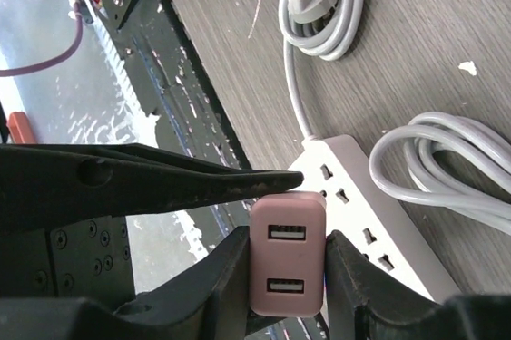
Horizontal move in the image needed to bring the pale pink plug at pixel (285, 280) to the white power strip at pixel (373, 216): right.
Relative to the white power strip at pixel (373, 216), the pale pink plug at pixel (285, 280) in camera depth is closer.
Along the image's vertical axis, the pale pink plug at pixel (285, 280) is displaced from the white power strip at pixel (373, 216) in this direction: down.
